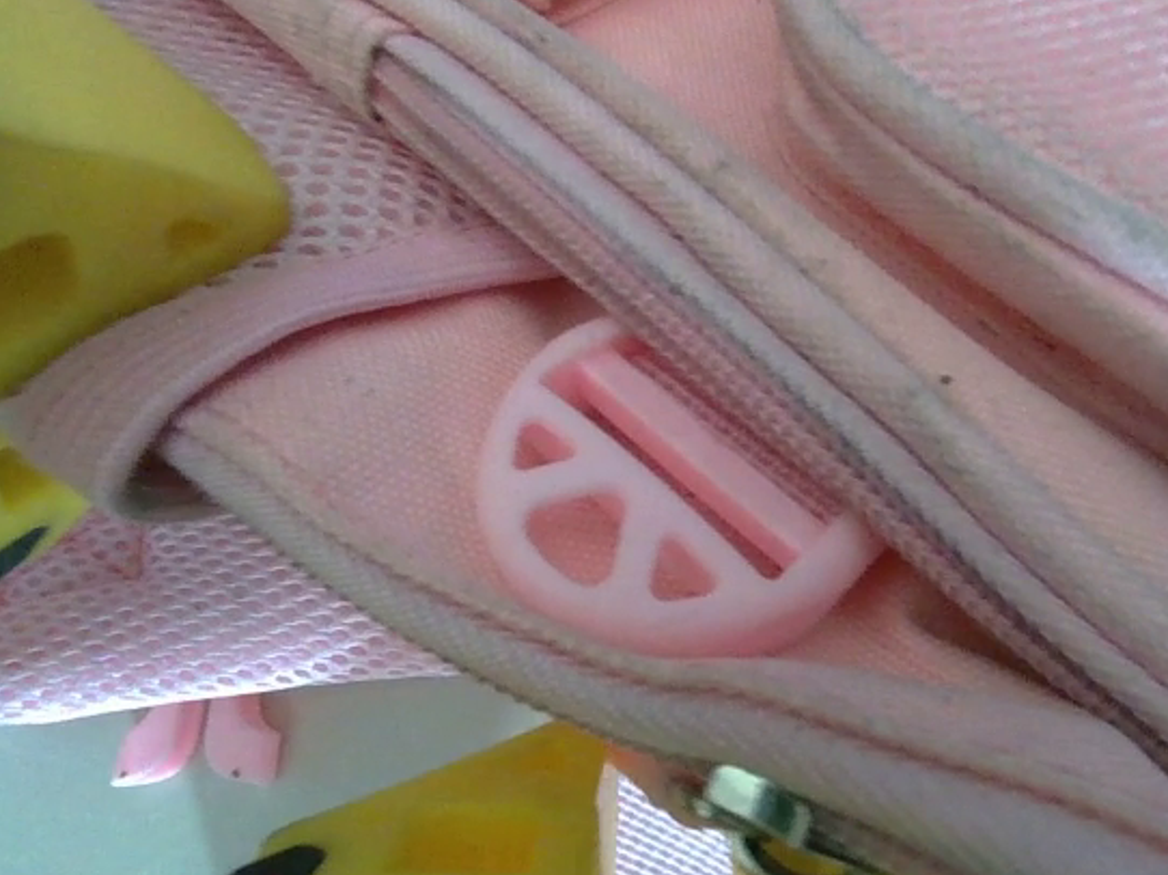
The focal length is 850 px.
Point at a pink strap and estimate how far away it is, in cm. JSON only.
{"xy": [87, 421], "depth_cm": 6.6}
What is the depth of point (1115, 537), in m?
0.063
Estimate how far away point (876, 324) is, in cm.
6.9
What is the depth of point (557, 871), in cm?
6.2
